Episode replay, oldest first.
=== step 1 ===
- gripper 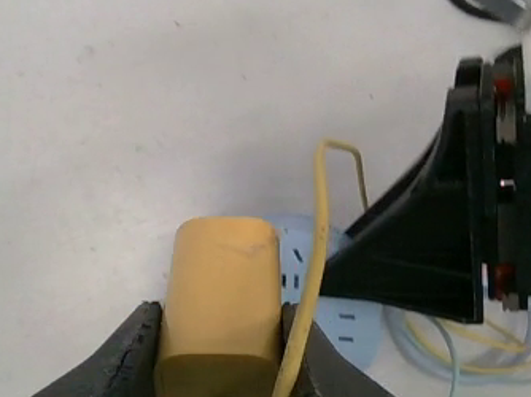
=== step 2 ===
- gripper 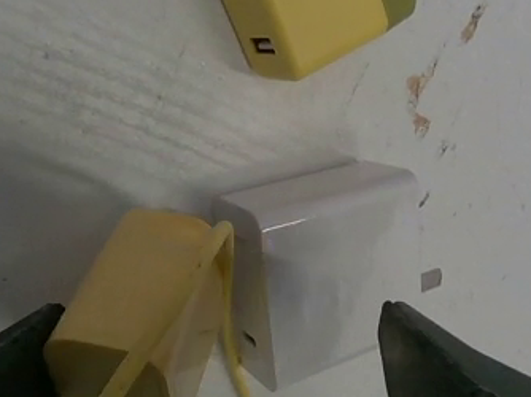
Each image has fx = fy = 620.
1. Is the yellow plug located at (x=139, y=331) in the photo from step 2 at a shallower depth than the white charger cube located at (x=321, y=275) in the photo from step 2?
yes
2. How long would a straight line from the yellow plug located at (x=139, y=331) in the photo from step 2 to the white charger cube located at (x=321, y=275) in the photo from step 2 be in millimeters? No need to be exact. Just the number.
66
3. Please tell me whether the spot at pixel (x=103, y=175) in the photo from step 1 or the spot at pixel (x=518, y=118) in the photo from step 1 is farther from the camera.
spot at pixel (x=103, y=175) in the photo from step 1
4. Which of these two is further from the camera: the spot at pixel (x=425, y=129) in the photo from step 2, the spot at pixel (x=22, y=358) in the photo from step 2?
spot at pixel (x=425, y=129) in the photo from step 2
